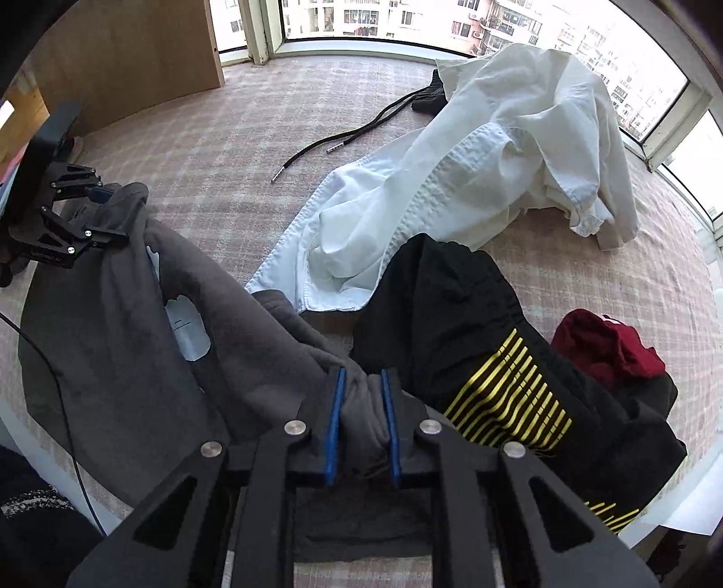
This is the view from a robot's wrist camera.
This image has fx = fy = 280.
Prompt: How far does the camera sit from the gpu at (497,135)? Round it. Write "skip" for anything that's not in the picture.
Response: skip

Prompt: Depth estimate for the white garment at (475,180), please. Round it. Write "skip" for anything that's not in the picture.
Response: Approximately 0.18 meters.

Prompt: In three-dimensional space, how far apart are pixel (583,283) and pixel (432,129)? Round it.
Response: Approximately 0.22 meters.

Prompt: Pixel (279,404) or pixel (218,377), which one's closer?
Response: Pixel (279,404).

